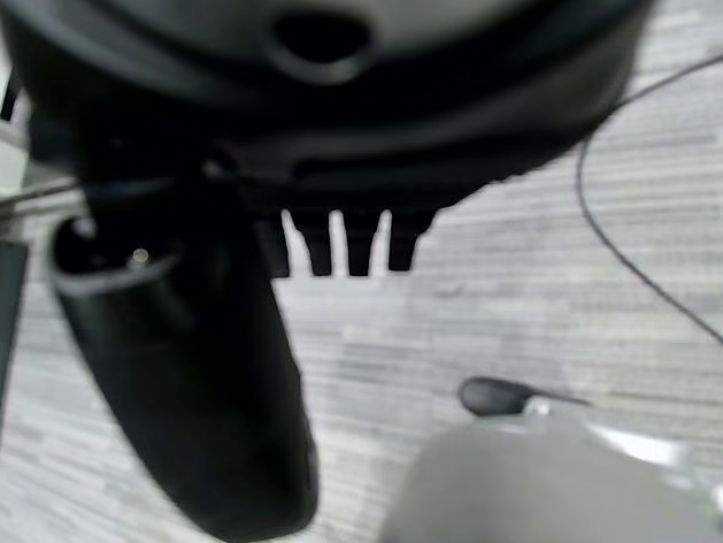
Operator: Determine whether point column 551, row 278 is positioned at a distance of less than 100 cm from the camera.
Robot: Yes
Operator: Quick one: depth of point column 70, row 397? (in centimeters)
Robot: 104.2 cm
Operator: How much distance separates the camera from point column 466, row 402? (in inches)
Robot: 22.3 in
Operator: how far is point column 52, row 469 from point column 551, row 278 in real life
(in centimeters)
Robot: 145.2 cm
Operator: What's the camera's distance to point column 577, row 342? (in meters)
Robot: 0.549 m
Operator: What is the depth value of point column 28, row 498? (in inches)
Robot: 40.5 in
